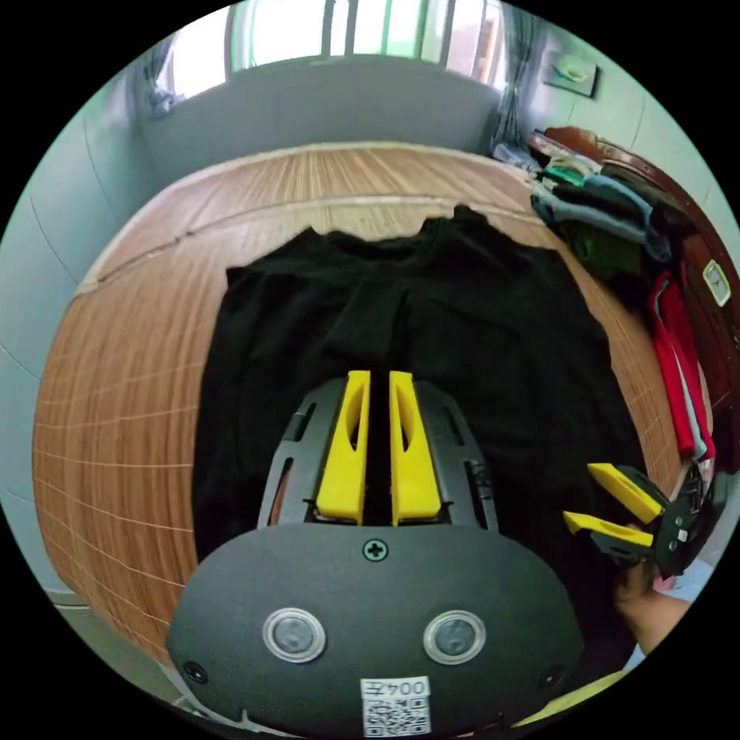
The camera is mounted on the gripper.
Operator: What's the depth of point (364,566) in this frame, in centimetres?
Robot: 4.1 centimetres
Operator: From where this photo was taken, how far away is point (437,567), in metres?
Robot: 0.040 metres
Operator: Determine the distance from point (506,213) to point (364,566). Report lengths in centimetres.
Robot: 82.0 centimetres
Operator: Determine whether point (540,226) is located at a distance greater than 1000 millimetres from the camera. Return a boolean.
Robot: false
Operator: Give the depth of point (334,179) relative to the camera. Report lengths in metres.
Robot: 0.531 metres
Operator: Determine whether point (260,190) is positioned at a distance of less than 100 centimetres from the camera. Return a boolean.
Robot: true
